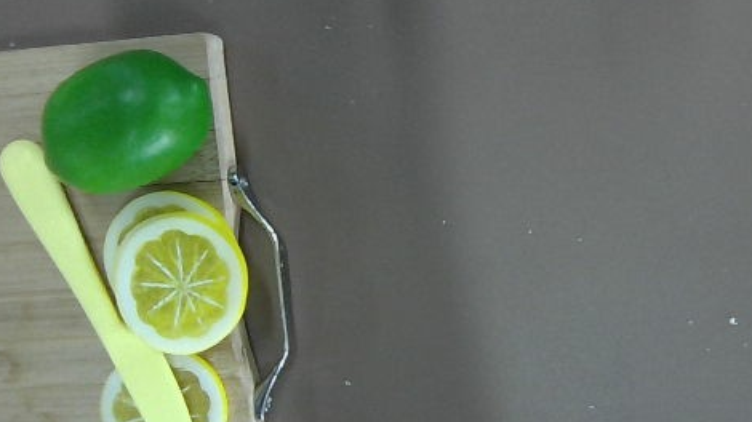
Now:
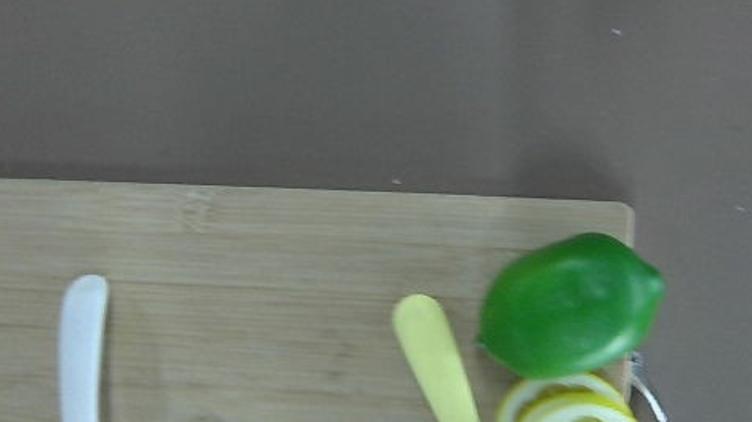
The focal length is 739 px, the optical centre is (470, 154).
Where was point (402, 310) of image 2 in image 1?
[5, 157]
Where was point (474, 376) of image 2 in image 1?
[85, 212]
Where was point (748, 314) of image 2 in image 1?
[347, 128]
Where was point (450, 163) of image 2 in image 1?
[56, 19]
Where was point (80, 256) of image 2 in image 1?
out of view
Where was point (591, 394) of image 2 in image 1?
[182, 211]
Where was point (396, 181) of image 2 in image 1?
[10, 43]
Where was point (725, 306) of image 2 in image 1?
[326, 123]
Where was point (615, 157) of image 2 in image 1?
out of view
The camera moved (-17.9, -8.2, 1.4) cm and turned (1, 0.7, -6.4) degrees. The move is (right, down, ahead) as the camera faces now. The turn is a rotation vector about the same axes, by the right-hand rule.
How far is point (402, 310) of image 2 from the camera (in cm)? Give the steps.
Match in image 1: (5, 157)
Lens distortion: small
Corrected for the turn = (5, 157) rotated by (-1, -0.7, 6.4) degrees = (-6, 117)
Parallax in x = -6 − 402 = -408 px
Pixels from centre = -6 − 470 = -476 px
Depth = (focal length × move right − pixels from centre × move ahead) ÷ parallax = (739 × (-17.9) − (-476) × 1.4) ÷ (-408) = (-13228.1 − (-666.4)) ÷ (-408) = -12561.7 ÷ (-408) = 30.8 cm
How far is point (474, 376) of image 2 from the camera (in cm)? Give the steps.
Match in image 1: (85, 212)
Lens distortion: small
Corrected for the turn = (85, 212) rotated by (-1, -0.7, 6.4) degrees = (68, 181)
Parallax in x = 68 − 474 = -406 px
Pixels from centre = 68 − 470 = -402 px
Depth = (focal length × move right − pixels from centre × move ahead) ÷ parallax = (739 × (-17.9) − (-402) × 1.4) ÷ (-406) = (-13228.1 − (-562.8)) ÷ (-406) = -12665.3 ÷ (-406) = 31.2 cm
